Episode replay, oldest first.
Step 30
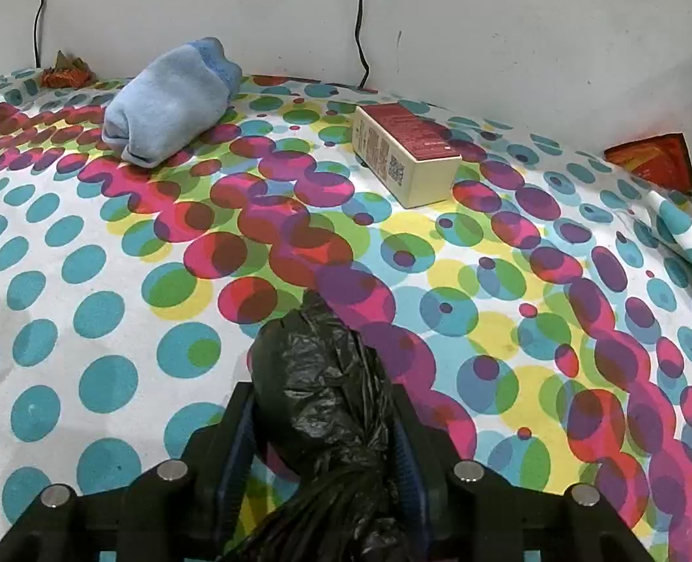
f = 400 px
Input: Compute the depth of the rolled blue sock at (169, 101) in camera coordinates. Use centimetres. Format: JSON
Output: {"result_cm": 18.2}
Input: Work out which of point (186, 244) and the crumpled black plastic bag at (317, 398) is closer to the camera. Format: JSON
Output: {"result": "crumpled black plastic bag at (317, 398)"}
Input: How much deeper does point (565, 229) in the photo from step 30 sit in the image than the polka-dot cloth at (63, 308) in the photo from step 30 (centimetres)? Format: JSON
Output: {"result_cm": 5.6}
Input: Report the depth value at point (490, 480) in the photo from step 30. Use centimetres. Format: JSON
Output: {"result_cm": 7.3}
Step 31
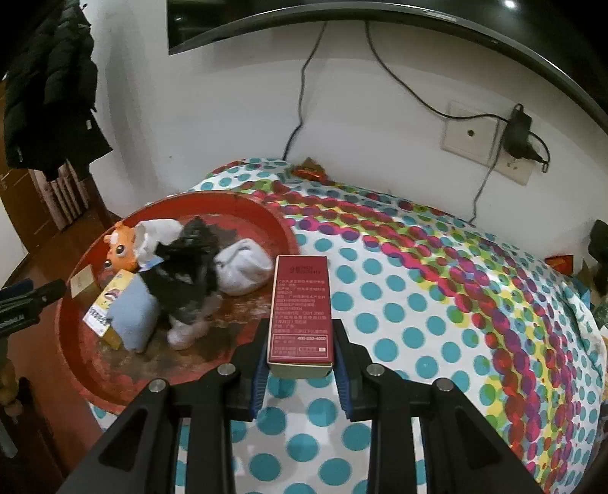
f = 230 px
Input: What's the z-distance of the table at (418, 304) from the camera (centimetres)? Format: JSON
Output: {"result_cm": 22.7}
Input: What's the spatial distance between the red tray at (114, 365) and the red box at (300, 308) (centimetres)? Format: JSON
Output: {"result_cm": 22.0}
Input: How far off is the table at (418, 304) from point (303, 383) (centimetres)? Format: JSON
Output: {"result_cm": 14.6}
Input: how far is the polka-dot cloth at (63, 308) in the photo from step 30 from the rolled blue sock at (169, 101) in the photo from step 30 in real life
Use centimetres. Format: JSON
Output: {"result_cm": 11.8}
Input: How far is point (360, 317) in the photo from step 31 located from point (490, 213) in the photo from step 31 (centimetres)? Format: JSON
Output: {"result_cm": 31.8}
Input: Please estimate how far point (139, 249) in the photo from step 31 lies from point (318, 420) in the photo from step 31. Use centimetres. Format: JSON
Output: {"result_cm": 26.5}
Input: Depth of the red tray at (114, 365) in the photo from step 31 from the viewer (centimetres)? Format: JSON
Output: {"result_cm": 16.8}
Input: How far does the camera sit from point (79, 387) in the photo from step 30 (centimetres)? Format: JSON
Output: {"result_cm": 11.9}
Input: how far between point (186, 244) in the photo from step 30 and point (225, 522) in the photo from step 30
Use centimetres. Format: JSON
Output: {"result_cm": 12.9}
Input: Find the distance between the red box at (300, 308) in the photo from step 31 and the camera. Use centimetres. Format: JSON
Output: {"result_cm": 10.5}
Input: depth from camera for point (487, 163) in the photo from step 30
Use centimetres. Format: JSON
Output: {"result_cm": 23.2}
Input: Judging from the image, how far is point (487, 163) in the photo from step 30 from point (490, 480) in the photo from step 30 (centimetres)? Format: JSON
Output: {"result_cm": 20.4}
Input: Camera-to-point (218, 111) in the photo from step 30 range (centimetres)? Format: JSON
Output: {"result_cm": 21.9}
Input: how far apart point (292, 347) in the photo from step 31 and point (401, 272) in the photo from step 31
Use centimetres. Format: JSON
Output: {"result_cm": 21.0}
